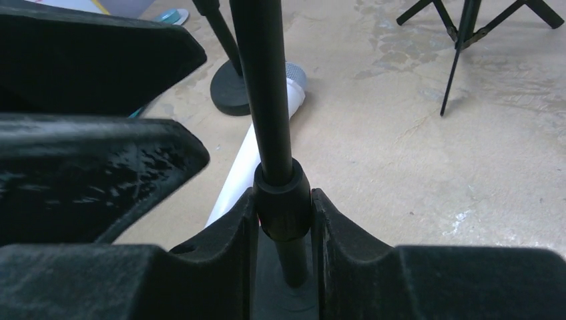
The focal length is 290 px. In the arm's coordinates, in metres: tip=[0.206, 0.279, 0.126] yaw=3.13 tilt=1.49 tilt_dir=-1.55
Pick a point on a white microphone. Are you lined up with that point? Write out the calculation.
White microphone: pixel (242, 165)
Going straight down, the gripper lands at: (332, 257)
Offset right in the image: about -0.072 m
Offset up in the image: about 0.083 m
Image right, in the arm's axes = (cos(yaw), sin(yaw)) = (cos(3.13), sin(3.13)) = (-1.000, 0.012)
Image up, in the arm's axes = (-sin(yaw), cos(yaw)) = (-0.012, -1.000)
Move = offset right * image right + offset up * image up = -0.072 * (-1.000, 0.012) + 0.083 * (-0.012, -1.000) = (0.071, -0.084) m
Target = tip + move = (0.206, 0.279) + (0.071, -0.084) = (0.277, 0.195) m
Distance to move = sqrt(0.071^2 + (-0.084)^2) = 0.110 m
Lined up (within 0.02 m)? 0.110 >= 0.02, so no
